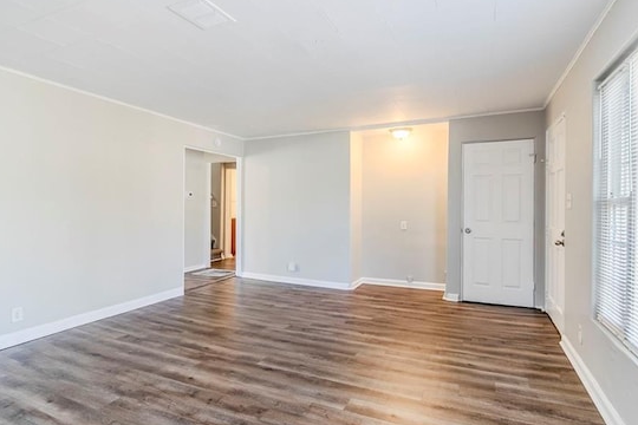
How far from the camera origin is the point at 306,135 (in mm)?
5720

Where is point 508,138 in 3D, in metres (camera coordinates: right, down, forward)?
(2.40, -0.93, 4.41)

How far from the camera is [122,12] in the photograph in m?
2.25

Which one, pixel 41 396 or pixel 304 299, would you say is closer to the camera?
pixel 41 396

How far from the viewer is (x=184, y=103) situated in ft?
13.7

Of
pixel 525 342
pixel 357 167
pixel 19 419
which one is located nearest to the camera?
pixel 19 419

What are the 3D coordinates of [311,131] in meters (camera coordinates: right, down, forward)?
(-0.12, -1.27, 5.60)

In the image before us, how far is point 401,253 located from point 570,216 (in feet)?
9.30

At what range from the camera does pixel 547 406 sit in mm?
2152

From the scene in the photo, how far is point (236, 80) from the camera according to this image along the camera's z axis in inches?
135

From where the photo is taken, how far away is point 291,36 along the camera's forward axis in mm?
2524

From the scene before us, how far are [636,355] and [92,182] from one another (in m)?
4.73

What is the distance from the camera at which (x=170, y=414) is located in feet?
7.10

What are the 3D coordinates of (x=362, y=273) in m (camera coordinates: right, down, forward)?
(0.72, 1.01, 5.85)

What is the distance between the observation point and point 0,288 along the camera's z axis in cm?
321

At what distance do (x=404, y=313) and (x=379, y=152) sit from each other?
2646 millimetres

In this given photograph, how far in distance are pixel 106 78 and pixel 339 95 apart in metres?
2.26

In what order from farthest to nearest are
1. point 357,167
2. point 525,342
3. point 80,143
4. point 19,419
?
1. point 357,167
2. point 80,143
3. point 525,342
4. point 19,419

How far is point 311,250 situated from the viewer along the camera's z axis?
5652mm

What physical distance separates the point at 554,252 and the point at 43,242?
5.26 metres

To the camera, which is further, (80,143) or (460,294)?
(460,294)

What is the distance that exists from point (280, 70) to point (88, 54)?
153cm

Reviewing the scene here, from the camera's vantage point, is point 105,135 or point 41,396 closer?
point 41,396
